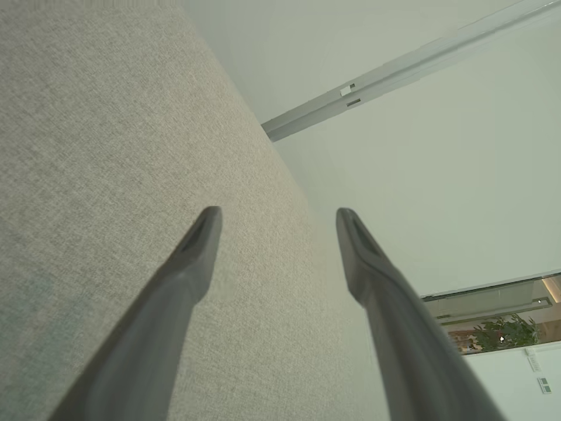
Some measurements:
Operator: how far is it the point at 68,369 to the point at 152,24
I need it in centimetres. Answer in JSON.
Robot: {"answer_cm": 27.1}
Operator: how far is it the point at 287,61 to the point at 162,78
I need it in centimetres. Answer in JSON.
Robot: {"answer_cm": 49.0}
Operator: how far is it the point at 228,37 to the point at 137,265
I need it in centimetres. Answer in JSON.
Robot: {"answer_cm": 61.7}
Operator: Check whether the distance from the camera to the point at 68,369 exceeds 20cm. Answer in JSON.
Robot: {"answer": false}
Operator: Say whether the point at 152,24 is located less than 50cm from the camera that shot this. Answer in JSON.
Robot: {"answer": true}
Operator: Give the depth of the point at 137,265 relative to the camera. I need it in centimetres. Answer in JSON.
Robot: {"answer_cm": 16.8}
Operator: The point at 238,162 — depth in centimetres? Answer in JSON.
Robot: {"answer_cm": 30.7}
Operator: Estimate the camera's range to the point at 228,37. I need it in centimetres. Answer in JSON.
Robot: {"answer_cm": 61.7}
